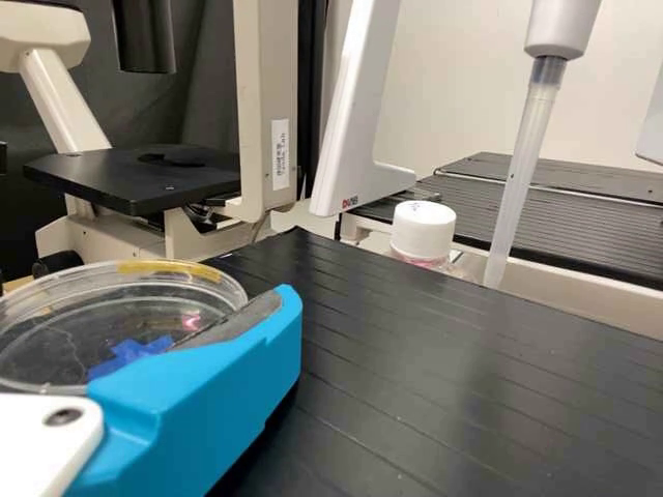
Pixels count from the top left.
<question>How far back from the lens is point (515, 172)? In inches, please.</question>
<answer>10.5 inches</answer>
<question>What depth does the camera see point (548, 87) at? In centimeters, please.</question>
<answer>25.0 centimeters</answer>
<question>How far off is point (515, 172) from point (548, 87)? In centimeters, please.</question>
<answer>4.7 centimeters</answer>
